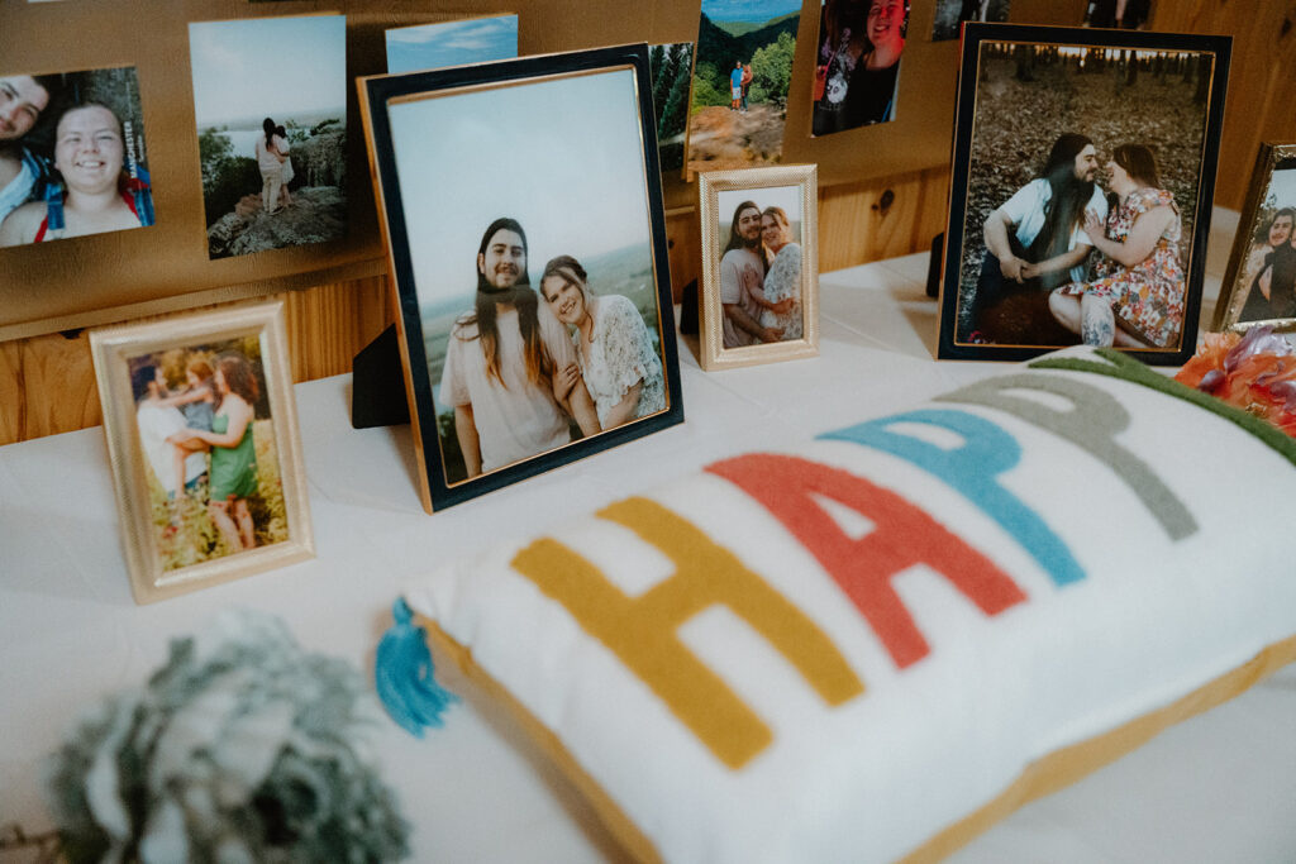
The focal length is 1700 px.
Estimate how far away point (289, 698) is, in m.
0.80
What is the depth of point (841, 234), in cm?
148.6
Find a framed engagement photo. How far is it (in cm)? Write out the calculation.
Location: (527, 263)
Edges: (515, 61), (534, 473)
Apparent size = sqrt((534 - 515)^2 + (473 - 61)^2) = 412 px
Physical size ≈ 26.6 cm
Distance from the camera = focal length * physical size / apparent size = 1700 * 26.6 / 412 = 109.8 cm
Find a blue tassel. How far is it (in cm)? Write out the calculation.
Location: (409, 676)
Edges: (392, 604), (422, 736)
Apparent size = sqrt((422 - 392)^2 + (736 - 604)^2) = 135 px
Physical size ≈ 7.4 cm
Distance from the camera = focal length * physical size / apparent size = 1700 * 7.4 / 135 = 93.2 cm
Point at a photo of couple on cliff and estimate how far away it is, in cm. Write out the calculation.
Location: (270, 129)
Edges: (270, 18), (270, 249)
Apparent size = 249 - 18 = 231 px
Physical size ≈ 15.1 cm
Distance from the camera = focal length * physical size / apparent size = 1700 * 15.1 / 231 = 111.1 cm
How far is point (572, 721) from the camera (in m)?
0.84
